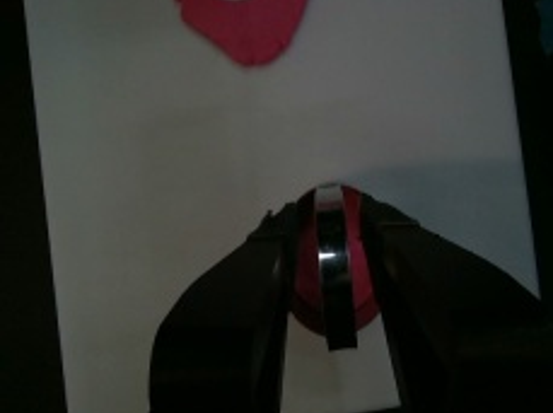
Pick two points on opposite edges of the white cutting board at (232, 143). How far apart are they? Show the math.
Physical size ≈ 23.7 cm
Edge pixels: (42, 164), (512, 114)
Size in the image = √((512 - 42)² + (164 - 114)²) = 473 px
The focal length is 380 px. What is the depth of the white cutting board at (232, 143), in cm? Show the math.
Depth = focal length × physical size / size in the image = 380 × 23.7 / 473 = 19.0 cm
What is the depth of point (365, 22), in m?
0.185
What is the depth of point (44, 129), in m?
0.192
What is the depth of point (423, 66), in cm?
18.4
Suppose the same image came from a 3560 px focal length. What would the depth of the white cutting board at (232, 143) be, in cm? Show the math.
Depth = focal length × physical size / size in the image = 3560 × 23.7 / 473 = 178.4 cm
